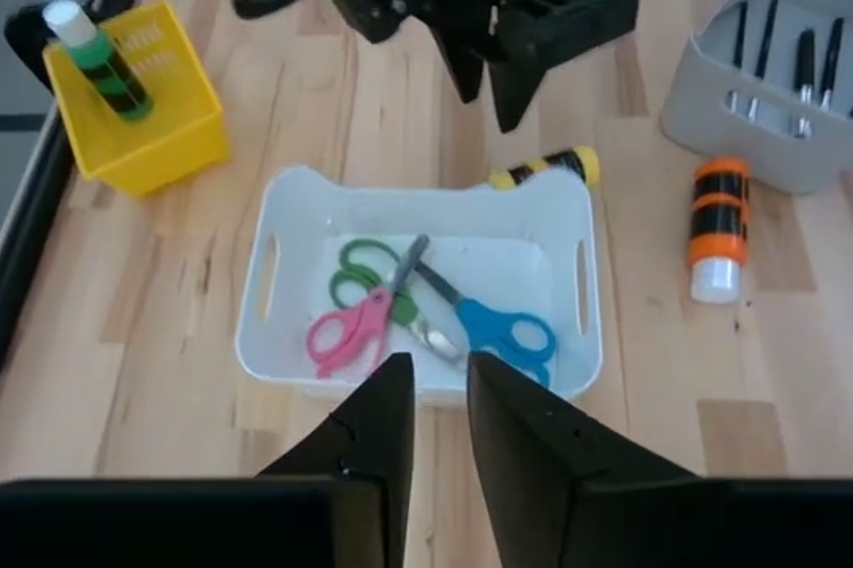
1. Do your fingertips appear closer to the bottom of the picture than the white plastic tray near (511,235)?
Yes
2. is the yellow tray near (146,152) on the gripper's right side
No
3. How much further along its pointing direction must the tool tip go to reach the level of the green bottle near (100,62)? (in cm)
34.6 centimeters
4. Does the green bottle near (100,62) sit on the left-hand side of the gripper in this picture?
Yes
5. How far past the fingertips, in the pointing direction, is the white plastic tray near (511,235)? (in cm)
26.6 centimeters
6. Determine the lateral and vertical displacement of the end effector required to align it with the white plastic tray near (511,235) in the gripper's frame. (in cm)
Right by 6.9 centimeters, then down by 3.5 centimeters
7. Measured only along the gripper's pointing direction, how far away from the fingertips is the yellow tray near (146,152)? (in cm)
29.2 centimeters
